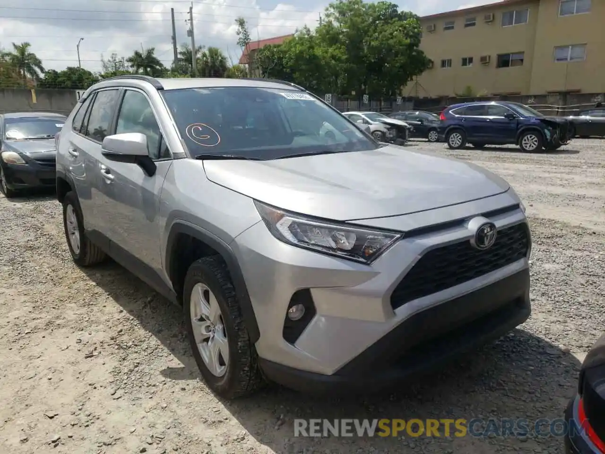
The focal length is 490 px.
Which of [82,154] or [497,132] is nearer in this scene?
[82,154]

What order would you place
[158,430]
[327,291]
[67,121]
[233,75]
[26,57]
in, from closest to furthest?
[327,291] → [158,430] → [67,121] → [233,75] → [26,57]

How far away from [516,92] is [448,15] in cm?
841

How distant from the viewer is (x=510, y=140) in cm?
1598

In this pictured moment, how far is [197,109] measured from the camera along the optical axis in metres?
3.35

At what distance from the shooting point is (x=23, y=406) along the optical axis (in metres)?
2.81

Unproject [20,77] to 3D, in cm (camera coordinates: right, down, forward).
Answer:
(-2431, -1283, 4256)

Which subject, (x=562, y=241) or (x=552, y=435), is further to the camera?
(x=562, y=241)

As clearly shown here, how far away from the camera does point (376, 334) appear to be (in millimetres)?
2156

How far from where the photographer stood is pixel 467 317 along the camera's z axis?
2.41 m

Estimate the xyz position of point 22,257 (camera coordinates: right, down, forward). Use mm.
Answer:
(-3086, 341, 5449)

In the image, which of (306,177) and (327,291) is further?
(306,177)

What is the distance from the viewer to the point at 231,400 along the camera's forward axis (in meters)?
2.75

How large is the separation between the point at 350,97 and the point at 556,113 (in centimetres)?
1628

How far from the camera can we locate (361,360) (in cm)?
218

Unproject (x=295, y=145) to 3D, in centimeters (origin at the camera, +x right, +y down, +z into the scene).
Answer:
(-5, -54, 332)

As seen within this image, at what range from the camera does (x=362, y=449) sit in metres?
2.40

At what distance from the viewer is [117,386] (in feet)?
9.75

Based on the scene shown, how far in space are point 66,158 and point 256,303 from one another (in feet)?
10.9

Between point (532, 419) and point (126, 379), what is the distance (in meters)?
2.32

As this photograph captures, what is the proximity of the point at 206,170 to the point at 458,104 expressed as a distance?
1641cm

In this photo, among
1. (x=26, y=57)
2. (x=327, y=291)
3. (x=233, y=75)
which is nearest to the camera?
(x=327, y=291)

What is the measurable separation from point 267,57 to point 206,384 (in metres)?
37.7
